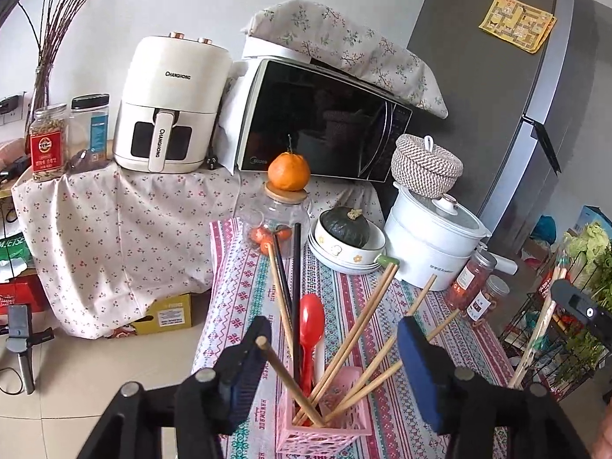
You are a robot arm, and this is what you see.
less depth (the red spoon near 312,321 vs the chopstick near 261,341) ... The chopstick.
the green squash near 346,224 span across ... 0.10 m.
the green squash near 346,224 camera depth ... 0.52 m.
